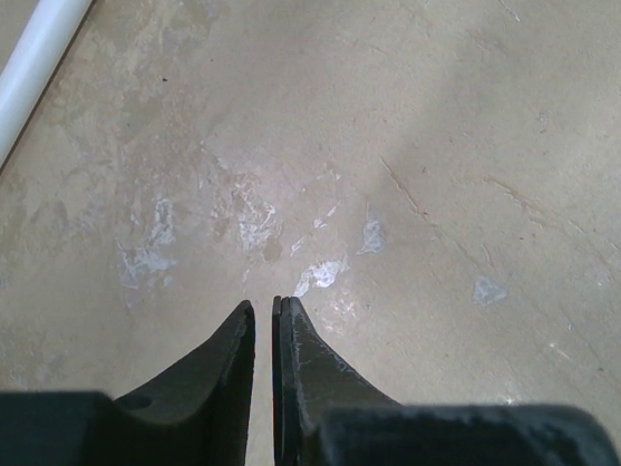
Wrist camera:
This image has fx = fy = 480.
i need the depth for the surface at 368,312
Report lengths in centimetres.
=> That's 28.5cm.
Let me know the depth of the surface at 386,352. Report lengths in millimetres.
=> Roughly 285mm from the viewpoint.
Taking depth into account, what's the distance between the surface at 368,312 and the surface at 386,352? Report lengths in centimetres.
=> Approximately 2.6cm.
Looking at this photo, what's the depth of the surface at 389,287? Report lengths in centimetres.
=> 28.2cm or so.
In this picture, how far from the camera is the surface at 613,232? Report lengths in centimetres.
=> It's roughly 25.3cm from the lens.
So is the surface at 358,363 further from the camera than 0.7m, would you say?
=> nope
